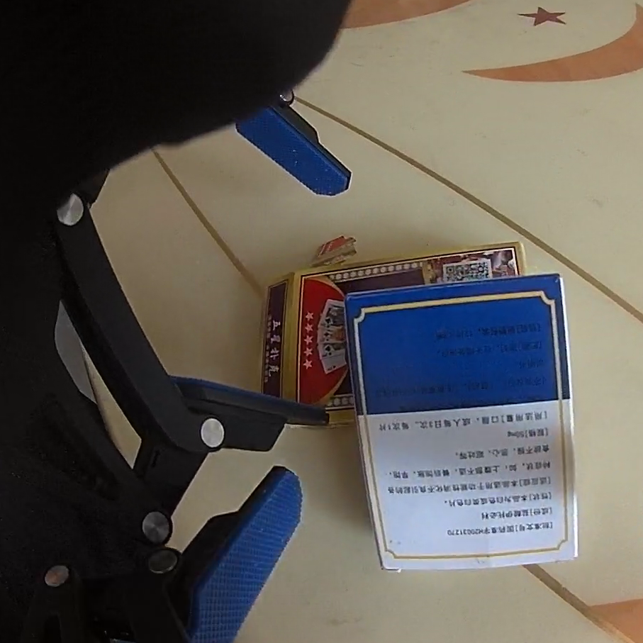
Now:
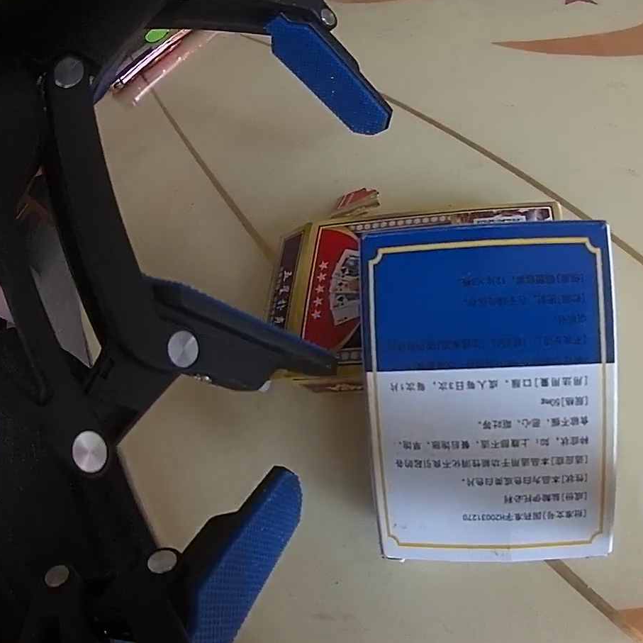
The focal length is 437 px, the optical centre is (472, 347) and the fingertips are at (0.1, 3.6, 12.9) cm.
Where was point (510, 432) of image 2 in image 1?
[483, 460]
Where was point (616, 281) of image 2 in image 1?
[570, 326]
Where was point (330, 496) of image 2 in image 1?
[331, 516]
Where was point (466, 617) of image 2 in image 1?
[456, 617]
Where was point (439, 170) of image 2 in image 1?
[413, 211]
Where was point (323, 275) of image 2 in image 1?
[310, 326]
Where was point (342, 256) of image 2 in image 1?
[325, 306]
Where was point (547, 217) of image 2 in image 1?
[511, 262]
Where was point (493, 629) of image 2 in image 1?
[480, 626]
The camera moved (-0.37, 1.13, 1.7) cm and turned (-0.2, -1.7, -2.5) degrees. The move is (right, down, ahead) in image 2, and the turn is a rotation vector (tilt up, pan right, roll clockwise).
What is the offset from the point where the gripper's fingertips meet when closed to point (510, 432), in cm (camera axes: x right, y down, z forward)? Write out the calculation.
Same point in image 1: (483, 460)
Lens distortion: too large to triangulate
Estimated depth ≈ 10.1 cm
Right of the camera = (x - centre x) · depth / focal length = (510 - 472) · 10.1 / 437 = 0.9 cm
Down from the camera = (y - centre y) · depth / focal length = (432 - 347) · 10.1 / 437 = 2.0 cm
From the fingertips = (right, down, depth) - fingertips = (0.9, 2.0, 10.1) - (0.1, 3.6, 12.9) = (0.8, -1.6, -2.8) cm
Would closing now pinch that exact spot? no
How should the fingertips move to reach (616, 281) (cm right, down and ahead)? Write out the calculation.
Same point in image 1: (570, 326)
Lens distortion: too large to triangulate
Estimated depth ≈ 15.2 cm
Right of the camera ≈ 5.2 cm
Down from the camera ≈ -2.4 cm
From the fingertips = (right, down, depth) - fingertips = (5.2, -2.4, 15.2) - (0.1, 3.6, 12.9) = (5.1, -6.0, 2.3) cm
Would closing now pinch that exact spot? no
